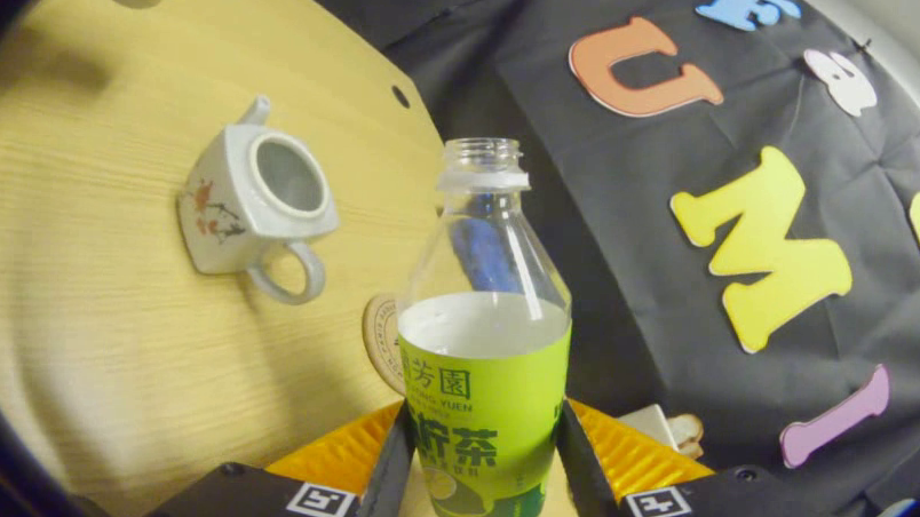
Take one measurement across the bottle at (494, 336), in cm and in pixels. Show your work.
True size ~ 5.4 cm
Edge pixels: (399, 336), (569, 336)
Size in the image = 569 - 399 = 170 px
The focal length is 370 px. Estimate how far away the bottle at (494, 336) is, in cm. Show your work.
Distance = focal length * true size / size in the image = 370 * 5.4 / 170 = 11.8 cm
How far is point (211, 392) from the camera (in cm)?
12.3
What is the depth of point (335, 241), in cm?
29.6
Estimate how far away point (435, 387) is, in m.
0.11
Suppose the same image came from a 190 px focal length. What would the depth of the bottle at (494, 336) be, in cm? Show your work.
Distance = focal length * true size / size in the image = 190 * 5.4 / 170 = 6.0 cm
